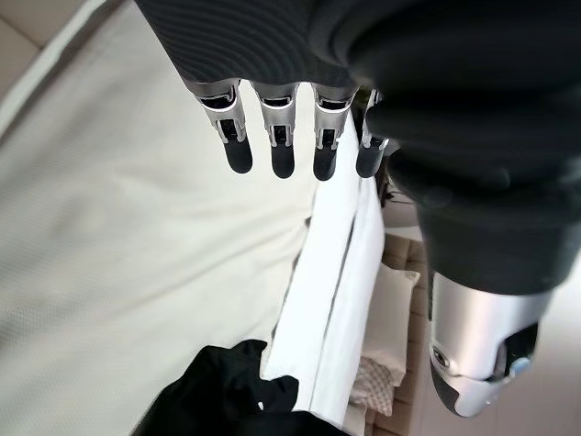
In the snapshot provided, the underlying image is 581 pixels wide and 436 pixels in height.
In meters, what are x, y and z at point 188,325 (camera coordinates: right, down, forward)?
(-0.133, 0.140, 0.368)

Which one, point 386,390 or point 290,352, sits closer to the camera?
point 290,352

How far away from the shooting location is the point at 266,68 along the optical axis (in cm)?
7.7

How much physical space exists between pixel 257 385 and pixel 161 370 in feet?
0.738

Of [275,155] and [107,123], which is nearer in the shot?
[275,155]

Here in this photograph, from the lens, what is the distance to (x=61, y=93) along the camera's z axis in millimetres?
355

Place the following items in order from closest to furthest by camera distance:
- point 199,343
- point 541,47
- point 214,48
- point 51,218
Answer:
point 541,47 → point 214,48 → point 51,218 → point 199,343

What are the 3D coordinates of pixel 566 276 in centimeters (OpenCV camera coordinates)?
(5.9, 1.2, 5.8)

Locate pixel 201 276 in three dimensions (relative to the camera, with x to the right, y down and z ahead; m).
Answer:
(-0.119, 0.078, 0.380)

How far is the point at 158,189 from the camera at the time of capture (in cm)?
34.0

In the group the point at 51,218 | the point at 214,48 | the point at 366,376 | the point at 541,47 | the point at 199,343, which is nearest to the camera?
the point at 541,47

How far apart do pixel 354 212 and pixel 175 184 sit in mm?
744

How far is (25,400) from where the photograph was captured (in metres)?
0.256

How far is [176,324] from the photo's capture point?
354mm

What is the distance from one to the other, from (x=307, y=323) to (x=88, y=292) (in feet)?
1.768

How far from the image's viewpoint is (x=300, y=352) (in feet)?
2.319

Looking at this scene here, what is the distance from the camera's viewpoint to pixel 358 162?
0.162 metres

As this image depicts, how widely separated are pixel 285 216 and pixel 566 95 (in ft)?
1.656

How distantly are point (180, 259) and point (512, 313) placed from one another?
0.347 metres

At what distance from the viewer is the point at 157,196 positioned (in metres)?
0.338

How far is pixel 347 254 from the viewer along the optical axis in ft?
3.172

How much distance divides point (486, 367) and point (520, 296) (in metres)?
0.028
